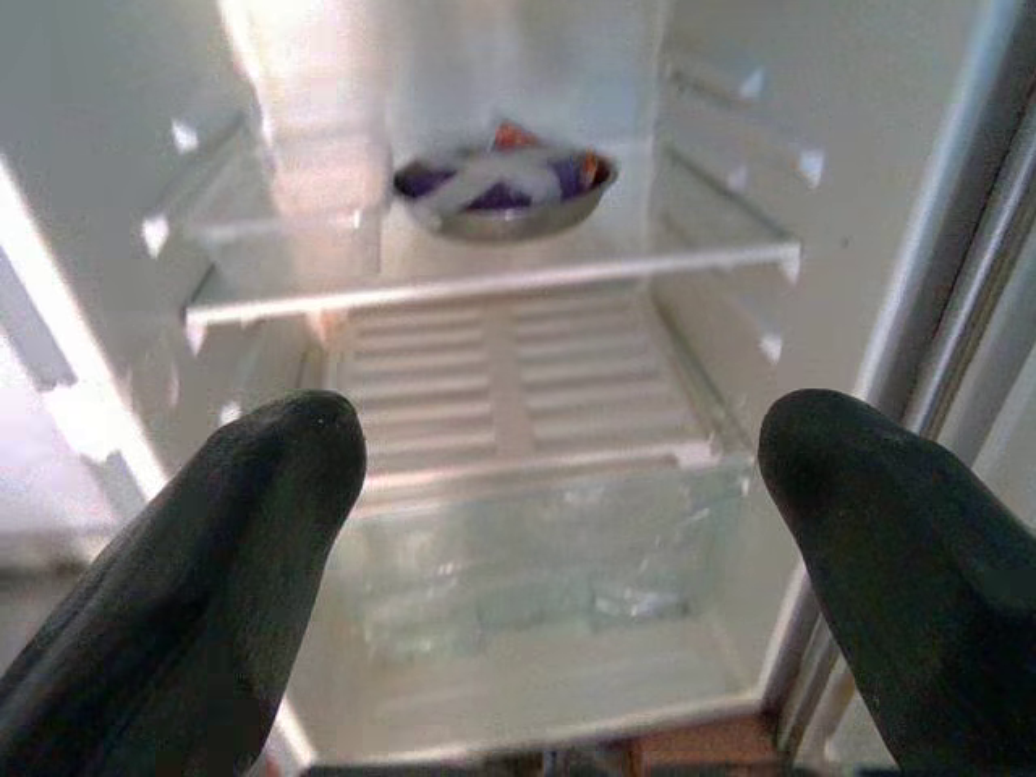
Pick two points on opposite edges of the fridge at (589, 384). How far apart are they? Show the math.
Real span ~ 42.6 cm
Opposite edges: (33, 384), (915, 384)
Apparent span = 915 - 33 = 882 px
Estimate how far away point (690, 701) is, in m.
0.574
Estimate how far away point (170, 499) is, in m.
0.067
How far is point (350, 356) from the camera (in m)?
0.602
